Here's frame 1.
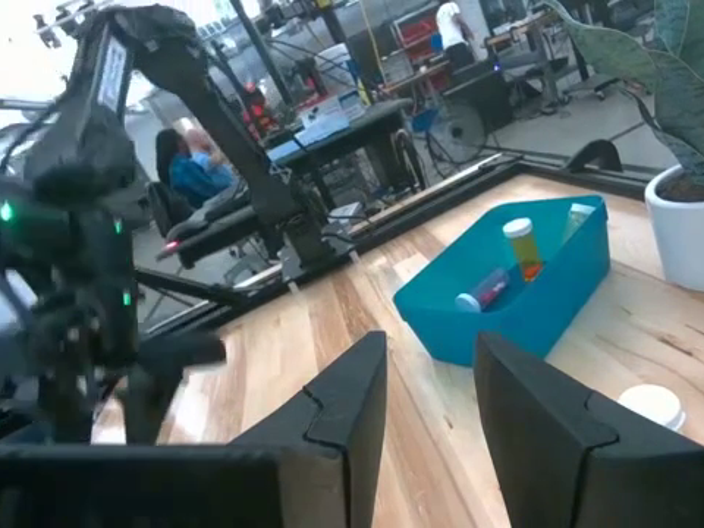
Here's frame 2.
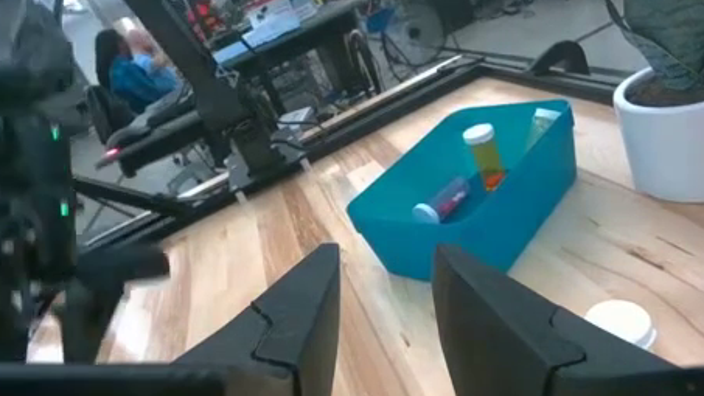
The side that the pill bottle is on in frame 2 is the right.
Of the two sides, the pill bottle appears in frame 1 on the right.
